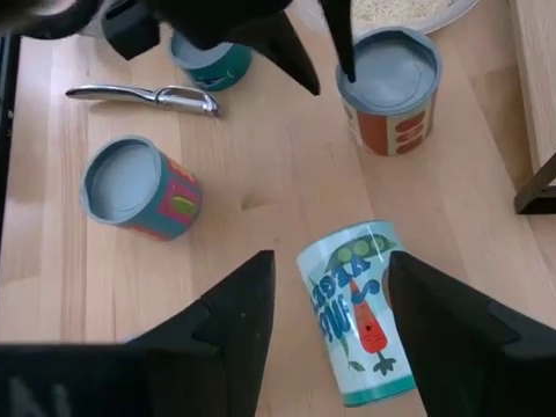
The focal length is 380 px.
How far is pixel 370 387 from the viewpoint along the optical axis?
0.174m

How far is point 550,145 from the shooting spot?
19.6 centimetres

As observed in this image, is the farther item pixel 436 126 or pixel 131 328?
pixel 131 328

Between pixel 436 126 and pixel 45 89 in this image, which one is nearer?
pixel 436 126

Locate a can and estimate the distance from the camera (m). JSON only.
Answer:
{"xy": [390, 88], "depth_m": 0.221}

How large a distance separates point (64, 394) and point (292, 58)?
0.205 meters

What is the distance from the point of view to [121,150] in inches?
10.84

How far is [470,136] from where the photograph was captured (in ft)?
0.837

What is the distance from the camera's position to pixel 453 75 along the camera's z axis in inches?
10.71

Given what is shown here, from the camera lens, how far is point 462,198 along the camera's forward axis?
0.801 feet

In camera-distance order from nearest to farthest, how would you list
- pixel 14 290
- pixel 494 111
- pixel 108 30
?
1. pixel 108 30
2. pixel 494 111
3. pixel 14 290

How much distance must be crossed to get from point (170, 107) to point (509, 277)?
0.291m

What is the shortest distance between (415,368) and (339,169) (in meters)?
0.201

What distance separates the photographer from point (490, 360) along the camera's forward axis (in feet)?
0.192

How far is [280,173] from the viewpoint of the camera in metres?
0.289

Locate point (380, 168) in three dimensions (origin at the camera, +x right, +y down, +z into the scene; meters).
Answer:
(0.074, -0.029, 0.267)

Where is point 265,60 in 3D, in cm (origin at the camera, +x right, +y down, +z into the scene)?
(-1.0, -12.8, 32.6)

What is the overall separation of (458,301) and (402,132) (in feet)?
0.598
